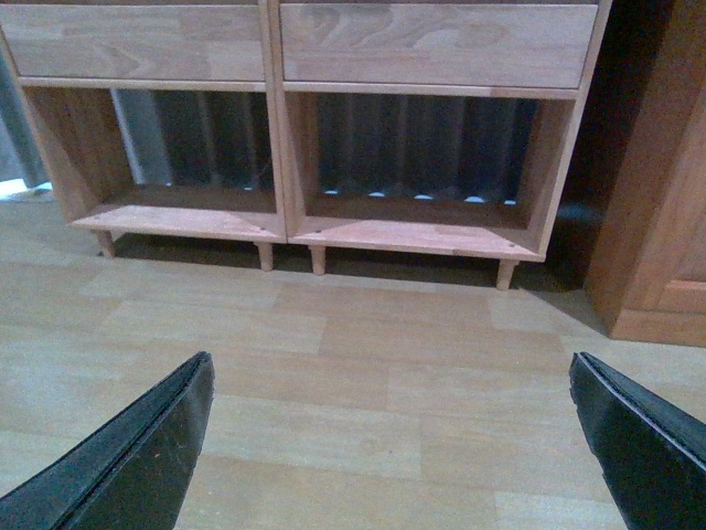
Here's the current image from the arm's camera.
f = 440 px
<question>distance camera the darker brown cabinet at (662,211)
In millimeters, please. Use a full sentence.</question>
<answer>Looking through the camera, the darker brown cabinet at (662,211) is about 774 mm away.</answer>
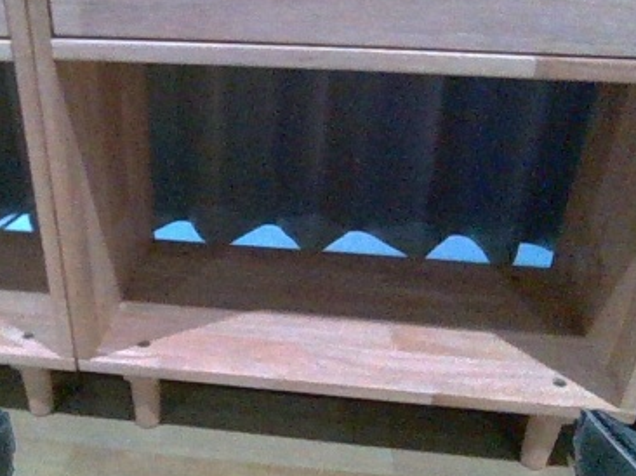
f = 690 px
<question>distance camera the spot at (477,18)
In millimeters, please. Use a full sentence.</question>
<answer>Looking through the camera, the spot at (477,18) is about 548 mm away.</answer>
